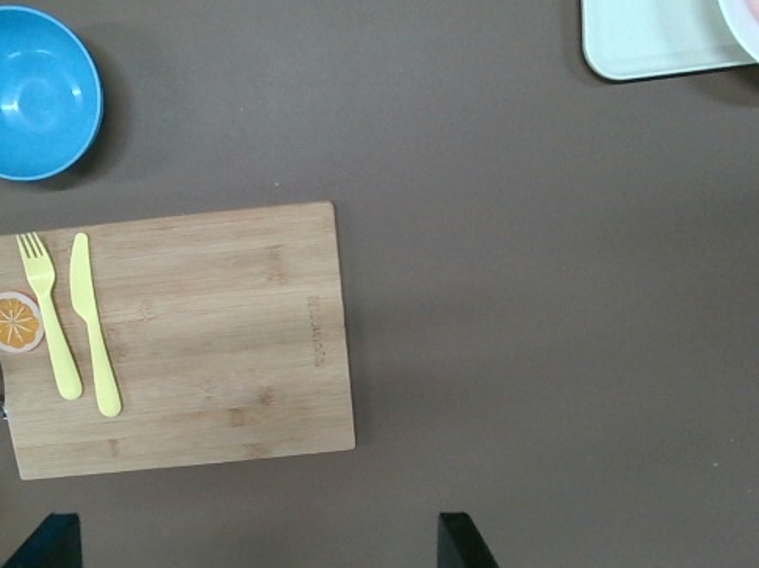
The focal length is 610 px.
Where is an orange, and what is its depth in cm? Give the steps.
Pixel: (10, 318)
Edges: (13, 291), (13, 352)
Span in the image = 352 - 291 = 61 px
True span ~ 5.7 cm
Depth = focal length * true span / span in the image = 610 * 5.7 / 61 = 57.0 cm
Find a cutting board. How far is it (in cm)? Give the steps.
Pixel: (223, 302)
Edges: (0, 358), (342, 325)
Span in the image = sqrt((342 - 0)**2 + (358 - 325)**2) = 344 px
True span ~ 32.1 cm
Depth = focal length * true span / span in the image = 610 * 32.1 / 344 = 56.9 cm
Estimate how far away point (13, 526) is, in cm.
61.0
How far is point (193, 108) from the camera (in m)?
0.54
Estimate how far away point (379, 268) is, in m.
0.56
